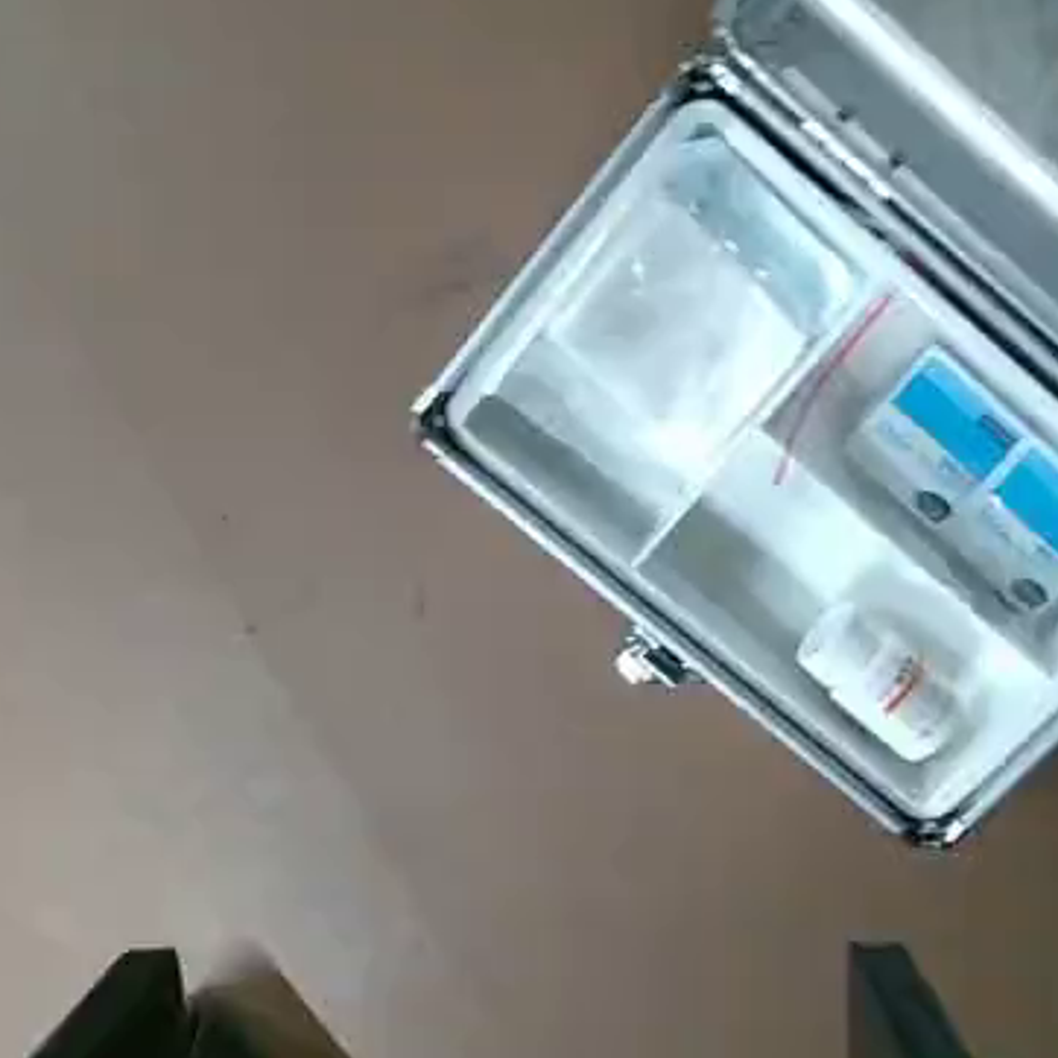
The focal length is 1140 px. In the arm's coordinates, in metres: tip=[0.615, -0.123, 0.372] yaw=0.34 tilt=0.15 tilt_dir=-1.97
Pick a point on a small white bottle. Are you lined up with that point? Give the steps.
Small white bottle: at (881, 679)
Going straight down, the gripper lands at: (641, 547)
Offset right in the picture ≈ 0.087 m
Offset up in the picture ≈ -0.048 m
Picture right, in the arm's axes = (cos(yaw), sin(yaw)) = (cos(0.34), sin(0.34)) = (0.943, 0.333)
Picture up, in the arm's axes = (-sin(yaw), cos(yaw)) = (-0.333, 0.943)
Move = offset right · picture right + offset up · picture up = 0.087 · (0.943, 0.333) + (-0.048) · (-0.333, 0.943) = (0.098, -0.016) m
New position = tip + move = (0.615, -0.123) + (0.098, -0.016) = (0.713, -0.139) m
Distance to move = √(0.098² + (-0.016)²) = 0.099 m
Lined up (within 0.02 m)? 0.099 ≥ 0.02, so no
